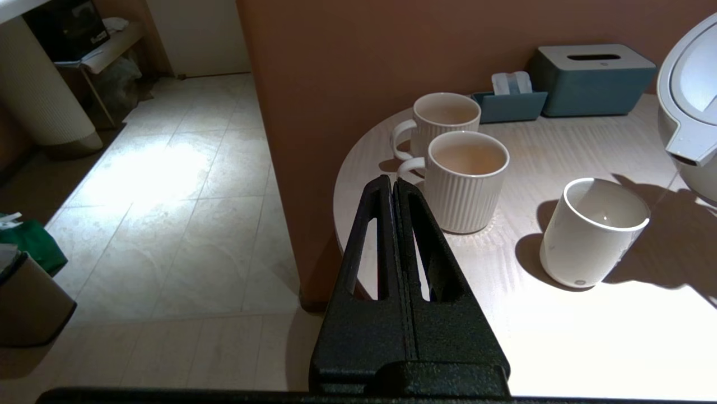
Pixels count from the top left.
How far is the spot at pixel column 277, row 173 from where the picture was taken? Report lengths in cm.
83.9 centimeters
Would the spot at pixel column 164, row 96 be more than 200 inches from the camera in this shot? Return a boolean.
false
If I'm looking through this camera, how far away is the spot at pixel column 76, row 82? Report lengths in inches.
70.0 inches
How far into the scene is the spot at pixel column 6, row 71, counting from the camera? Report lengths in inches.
55.9 inches
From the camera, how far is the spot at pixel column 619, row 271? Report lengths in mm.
405 millimeters
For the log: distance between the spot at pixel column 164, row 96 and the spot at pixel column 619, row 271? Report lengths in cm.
244.6 centimeters
